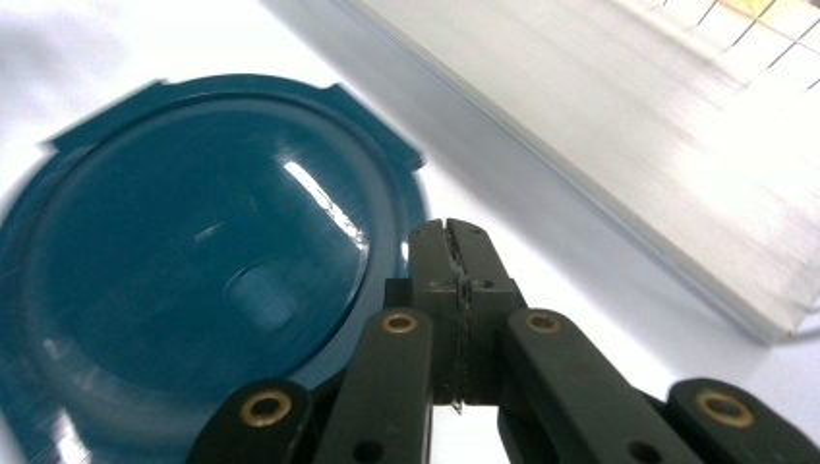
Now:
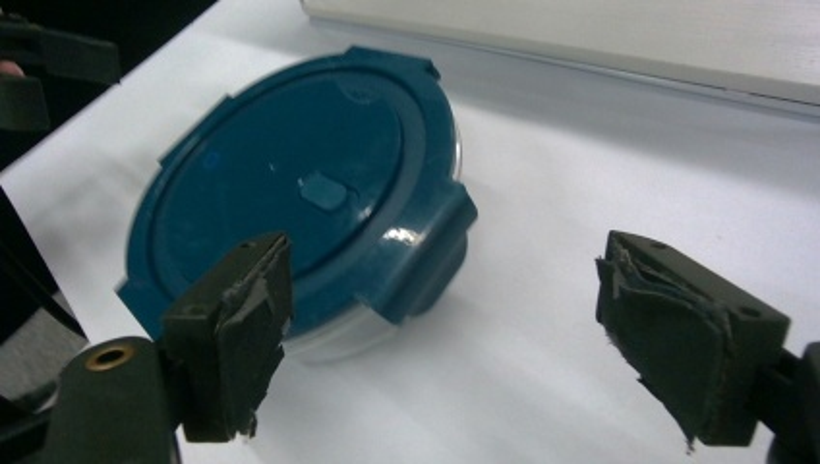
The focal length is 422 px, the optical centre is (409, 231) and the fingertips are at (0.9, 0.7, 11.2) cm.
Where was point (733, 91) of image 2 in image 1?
[668, 257]
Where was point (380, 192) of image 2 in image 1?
[329, 328]
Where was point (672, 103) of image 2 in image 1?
[617, 244]
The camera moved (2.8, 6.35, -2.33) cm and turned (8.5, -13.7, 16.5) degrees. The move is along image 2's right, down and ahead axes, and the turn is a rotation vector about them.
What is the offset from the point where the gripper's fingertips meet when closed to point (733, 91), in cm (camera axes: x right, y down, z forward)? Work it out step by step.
Same point in image 1: (668, 257)
Lens distortion: small
With the camera's turn undone = (668, 257) rotated by (-8.5, 13.7, -16.5) degrees = (842, 224)
Disparity in y = 224 - 91 = 133 px
Pixels from centre = 224 - 231 = -7 px
Depth = (focal length * move down - pixels from centre * move ahead) / disparity = (422 * 6.35 - (-7) * (-2.33)) / 133 = (2679.7 - 16.31) / 133 = 2663.39 / 133 = 20.0 cm
Right of the camera: about 15.6 cm
Down from the camera: about -6.7 cm
Offset = (right, down, depth) - fingertips = (15.6, -6.7, 20.0) - (0.9, 0.7, 11.2) = (14.7, -7.4, 8.8) cm
Between the fingers? no
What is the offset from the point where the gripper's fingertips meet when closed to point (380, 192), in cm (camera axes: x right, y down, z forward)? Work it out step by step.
Same point in image 1: (329, 328)
Lens distortion: small
With the camera's turn undone = (329, 328) rotated by (-8.5, 13.7, -16.5) degrees = (470, 400)
Disparity in y = 400 - 192 = 208 px
Pixels from centre = 400 - 231 = 169 px
Depth = (focal length * move down - pixels from centre * move ahead) / disparity = (422 * 6.35 - 169 * (-2.33)) / 208 = (2679.7 - (-393.77)) / 208 = 3073.47 / 208 = 14.8 cm
Right of the camera = (x - centre x) * depth / focal length = (380 - 409) * 14.8 / 422 = -1.0 cm
Down from the camera = (y - centre y) * depth / focal length = (192 - 231) * 14.8 / 422 = -1.4 cm
Offset = (right, down, depth) - fingertips = (-1.0, -1.4, 14.8) - (0.9, 0.7, 11.2) = (-1.9, -2.1, 3.6) cm
Between the fingers? no
